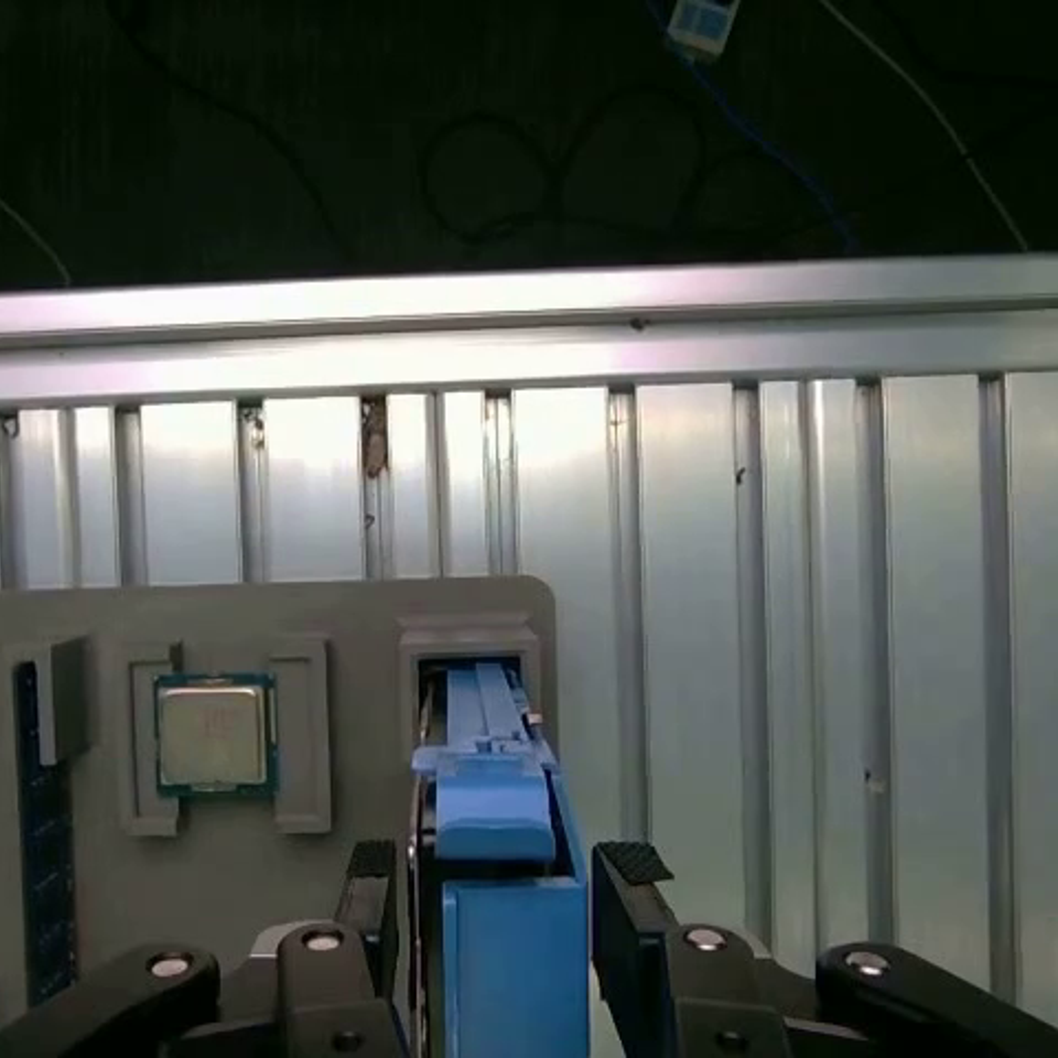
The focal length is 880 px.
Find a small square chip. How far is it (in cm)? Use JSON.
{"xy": [212, 717], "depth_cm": 26.1}
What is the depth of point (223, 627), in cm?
27.3
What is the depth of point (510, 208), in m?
1.085
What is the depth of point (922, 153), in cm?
108.8
